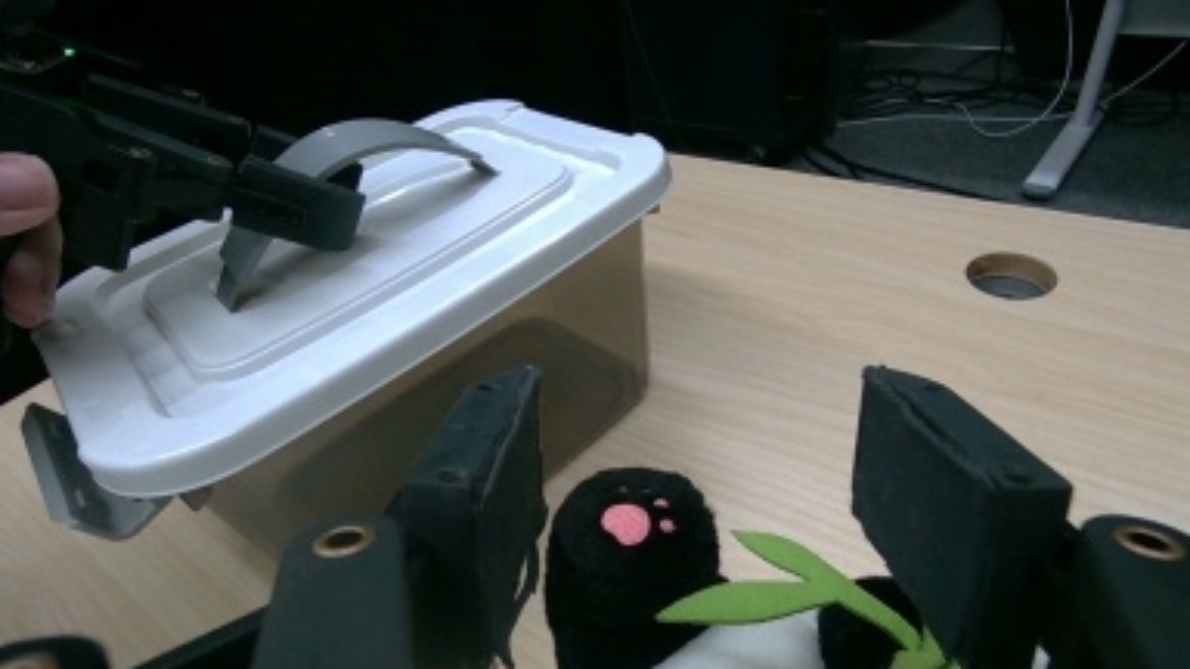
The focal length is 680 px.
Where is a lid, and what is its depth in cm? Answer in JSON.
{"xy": [196, 382], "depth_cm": 22.6}
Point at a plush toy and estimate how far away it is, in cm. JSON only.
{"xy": [701, 658], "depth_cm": 16.2}
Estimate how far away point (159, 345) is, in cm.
24.6
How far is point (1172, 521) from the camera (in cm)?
27.3
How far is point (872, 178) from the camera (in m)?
1.765
